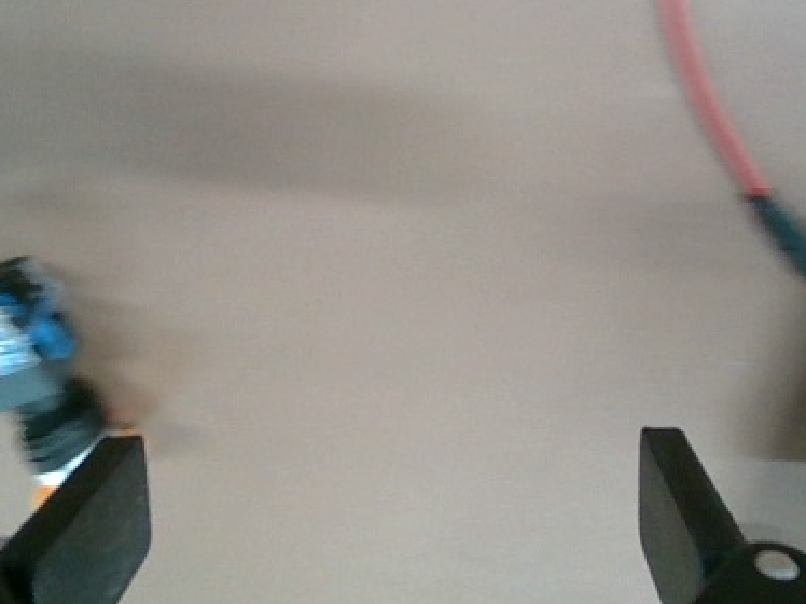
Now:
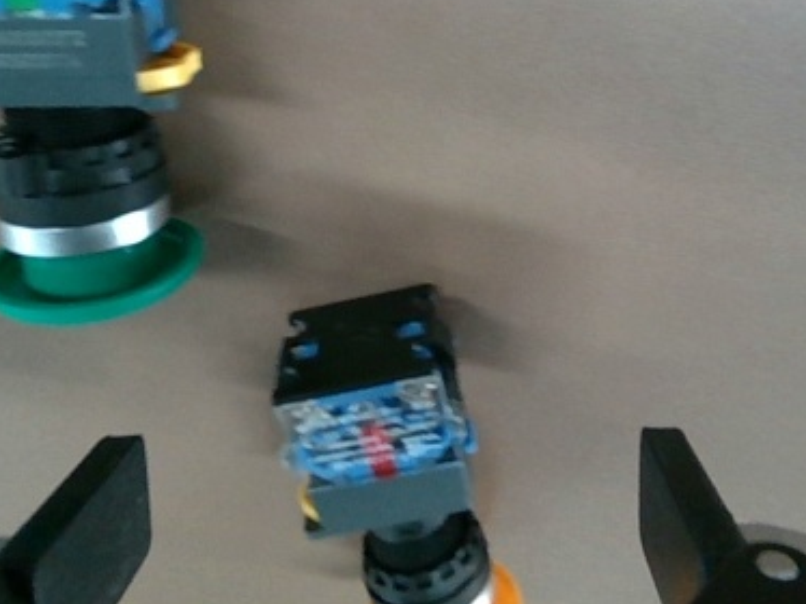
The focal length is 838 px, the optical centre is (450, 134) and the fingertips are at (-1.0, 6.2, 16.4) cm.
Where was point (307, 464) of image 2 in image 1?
out of view
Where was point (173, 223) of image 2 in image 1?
out of view
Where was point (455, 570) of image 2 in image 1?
[67, 431]
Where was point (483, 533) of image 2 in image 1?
[101, 400]
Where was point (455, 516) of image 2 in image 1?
[68, 399]
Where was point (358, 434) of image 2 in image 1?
out of view
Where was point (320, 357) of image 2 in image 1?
out of view
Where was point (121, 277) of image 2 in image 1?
out of view
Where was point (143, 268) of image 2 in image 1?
out of view
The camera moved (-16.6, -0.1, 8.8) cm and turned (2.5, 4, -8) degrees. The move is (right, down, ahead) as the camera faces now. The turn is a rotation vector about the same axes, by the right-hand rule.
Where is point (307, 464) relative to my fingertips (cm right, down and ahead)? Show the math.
In image 1: out of view, so can't triangulate
Estimated depth ≈ 16.5 cm
Right of the camera = (x - centre x) × depth / focal length = (307 - 450) × 16.5 / 838 = -2.8 cm
Down from the camera = (y - centre y) × depth / focal length = (464 - 134) × 16.5 / 838 = 6.5 cm
Offset = (right, down, depth) - fingertips = (-2.8, 6.5, 16.5) - (-1.0, 6.2, 16.4) = (-1.8, 0.3, 0.1) cm
Between the fingers? yes
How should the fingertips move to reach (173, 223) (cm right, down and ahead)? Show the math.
In image 1: out of view, so can't triangulate
Estimated depth ≈ 16.0 cm
Right of the camera = (x - centre x) × depth / focal length = (173 - 450) × 16.0 / 838 = -5.3 cm
Down from the camera = (y - centre y) × depth / focal length = (223 - 134) × 16.0 / 838 = 1.7 cm
Offset = (right, down, depth) - fingertips = (-5.3, 1.7, 16.0) - (-1.0, 6.2, 16.4) = (-4.3, -4.5, -0.4) cm
Between the fingers? no
